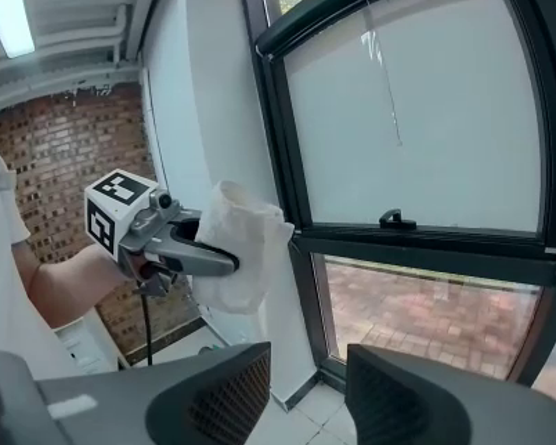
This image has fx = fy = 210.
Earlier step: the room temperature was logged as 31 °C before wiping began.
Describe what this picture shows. A person's arm works a hand-held gripper with black and white markers on it, holding a white cloth beside a black-framed window, with a brick wall behind.
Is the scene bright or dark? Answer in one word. Bright
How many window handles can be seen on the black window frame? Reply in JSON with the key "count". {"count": 1}
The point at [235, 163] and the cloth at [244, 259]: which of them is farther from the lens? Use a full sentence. Ranking the point at [235, 163] and the cloth at [244, 259] by depth, the farther comes out as the point at [235, 163].
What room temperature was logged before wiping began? The room temperature was logged as 31 °C.
